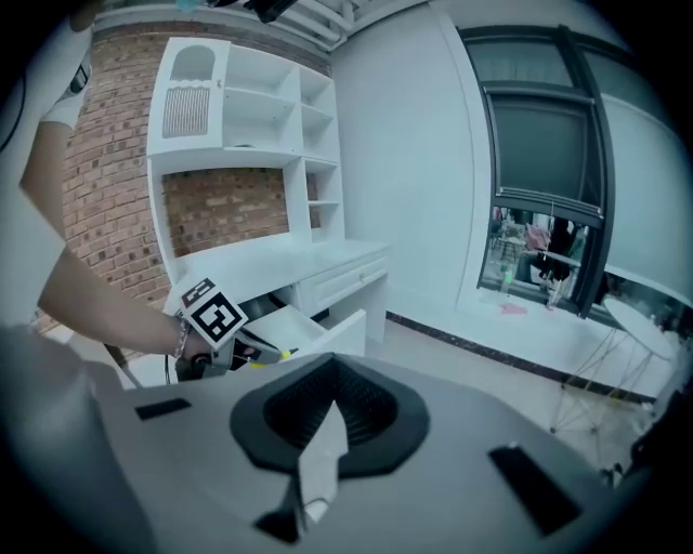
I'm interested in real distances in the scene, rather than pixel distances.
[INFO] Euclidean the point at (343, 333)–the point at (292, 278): 25 cm
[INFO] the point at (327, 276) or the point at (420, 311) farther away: The point at (420, 311)
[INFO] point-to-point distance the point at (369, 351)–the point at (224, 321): 108 cm
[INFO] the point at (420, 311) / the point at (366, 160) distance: 121 cm
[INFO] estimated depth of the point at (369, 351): 109 cm
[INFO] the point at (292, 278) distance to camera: 48 cm
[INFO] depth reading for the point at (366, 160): 106 cm
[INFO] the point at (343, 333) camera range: 30 cm
